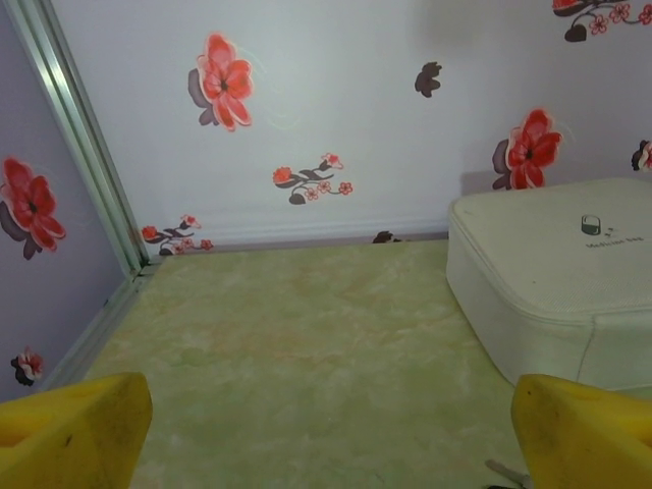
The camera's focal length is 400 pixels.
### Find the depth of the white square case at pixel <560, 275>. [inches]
The depth is 13.7 inches.

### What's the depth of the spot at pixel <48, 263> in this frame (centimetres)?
It's 50.2 centimetres away.

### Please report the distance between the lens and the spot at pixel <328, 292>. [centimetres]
Depth: 50.8 centimetres.

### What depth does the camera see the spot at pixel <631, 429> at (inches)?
2.8 inches from the camera.

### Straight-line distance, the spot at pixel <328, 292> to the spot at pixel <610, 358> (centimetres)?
About 29.6 centimetres, straight-line.

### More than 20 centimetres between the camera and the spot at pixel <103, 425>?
no

